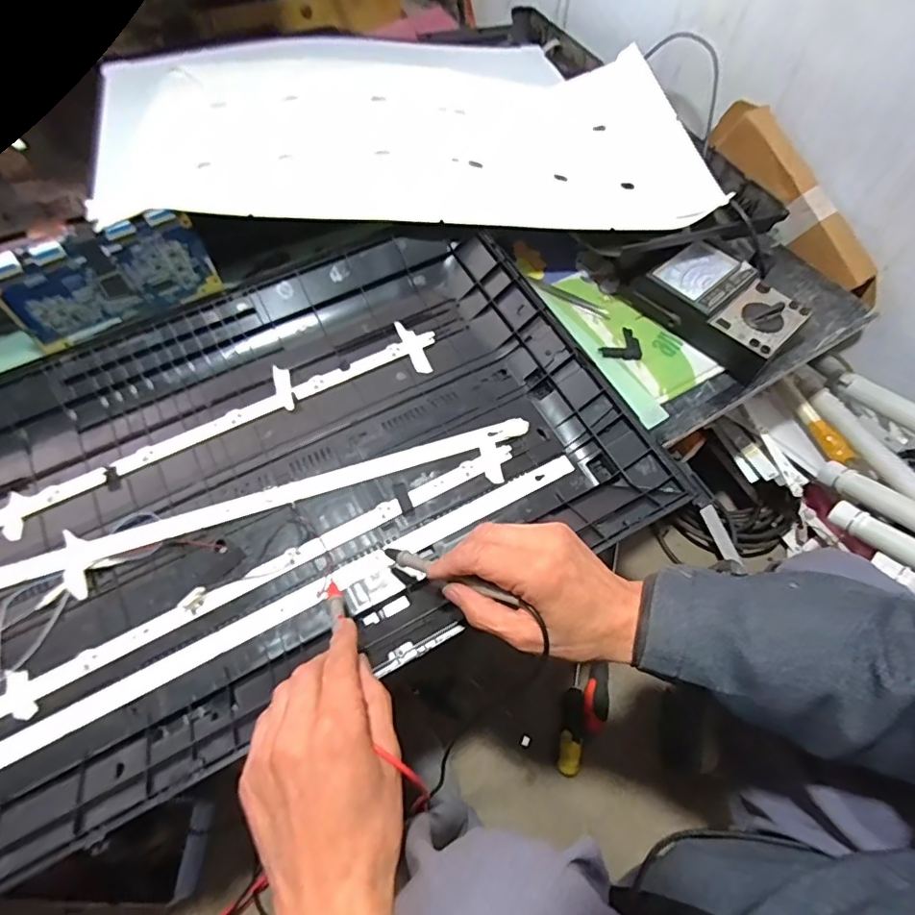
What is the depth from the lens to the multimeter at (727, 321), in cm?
62.9
